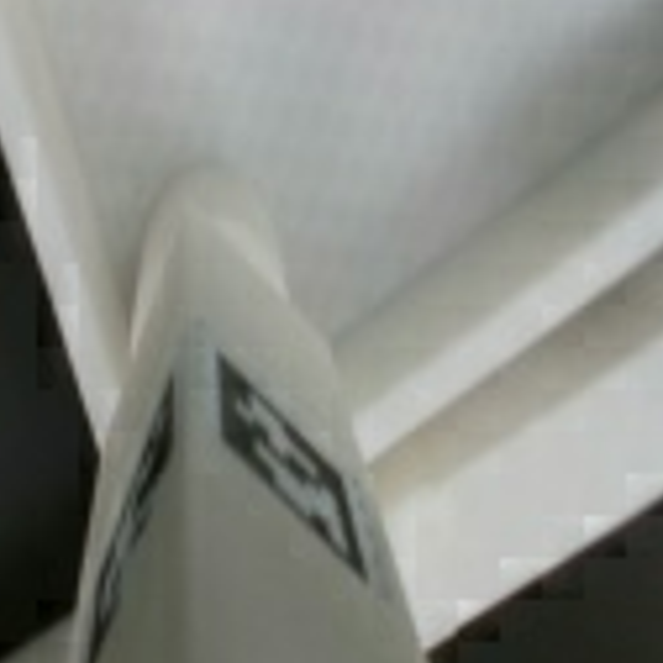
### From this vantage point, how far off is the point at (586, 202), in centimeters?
18.3 centimeters.

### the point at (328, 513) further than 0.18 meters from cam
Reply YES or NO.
NO.

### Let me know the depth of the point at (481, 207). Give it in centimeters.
19.7 centimeters.

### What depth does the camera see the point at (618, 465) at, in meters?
0.183 meters.

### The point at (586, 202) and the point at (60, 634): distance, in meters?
0.134 meters.

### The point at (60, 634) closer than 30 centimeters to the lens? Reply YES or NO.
YES.

